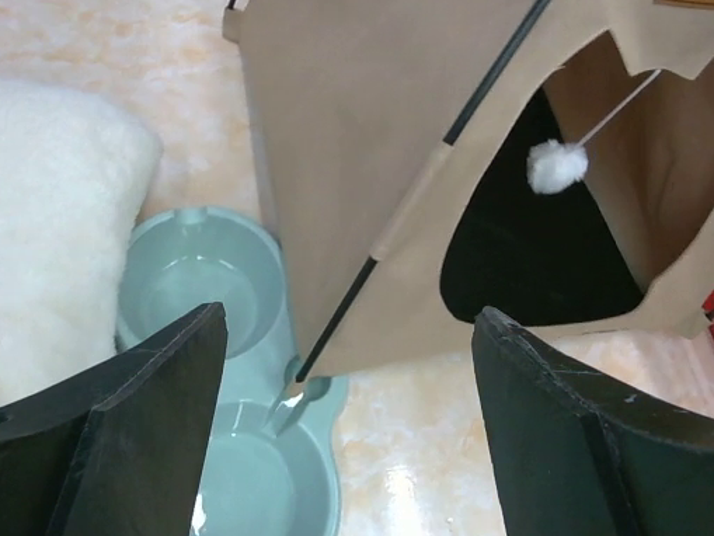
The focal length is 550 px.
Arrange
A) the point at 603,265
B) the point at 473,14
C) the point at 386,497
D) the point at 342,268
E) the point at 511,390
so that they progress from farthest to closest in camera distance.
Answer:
the point at 603,265 > the point at 386,497 > the point at 342,268 > the point at 473,14 > the point at 511,390

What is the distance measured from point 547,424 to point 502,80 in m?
0.22

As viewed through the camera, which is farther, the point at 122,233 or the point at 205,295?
the point at 205,295

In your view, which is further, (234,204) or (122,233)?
(234,204)

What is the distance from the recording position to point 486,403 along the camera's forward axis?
136mm

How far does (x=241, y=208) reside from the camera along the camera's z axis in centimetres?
50.1

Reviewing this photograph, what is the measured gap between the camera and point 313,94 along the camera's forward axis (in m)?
0.39

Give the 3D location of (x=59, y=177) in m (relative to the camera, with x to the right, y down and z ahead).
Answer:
(-0.192, -0.058, 0.345)

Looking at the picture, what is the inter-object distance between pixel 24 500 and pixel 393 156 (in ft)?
0.90

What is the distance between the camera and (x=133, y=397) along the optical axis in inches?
3.48

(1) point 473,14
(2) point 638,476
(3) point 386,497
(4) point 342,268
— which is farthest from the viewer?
(3) point 386,497

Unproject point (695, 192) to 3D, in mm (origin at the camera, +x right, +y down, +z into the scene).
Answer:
(262, -59, 427)

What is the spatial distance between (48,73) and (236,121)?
0.18 m

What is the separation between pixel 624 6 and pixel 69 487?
327 millimetres

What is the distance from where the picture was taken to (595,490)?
0.07 m

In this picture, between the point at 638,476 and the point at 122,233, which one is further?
the point at 122,233

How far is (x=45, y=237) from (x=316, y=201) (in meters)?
0.17

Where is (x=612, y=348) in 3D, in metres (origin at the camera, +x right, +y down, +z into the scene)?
(0.258, 0.081, 0.560)

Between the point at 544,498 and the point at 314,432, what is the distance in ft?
1.00

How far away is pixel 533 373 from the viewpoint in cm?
10.0

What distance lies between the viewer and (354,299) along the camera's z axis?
33.0 centimetres

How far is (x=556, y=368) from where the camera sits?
100 millimetres

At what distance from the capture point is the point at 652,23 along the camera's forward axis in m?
0.31
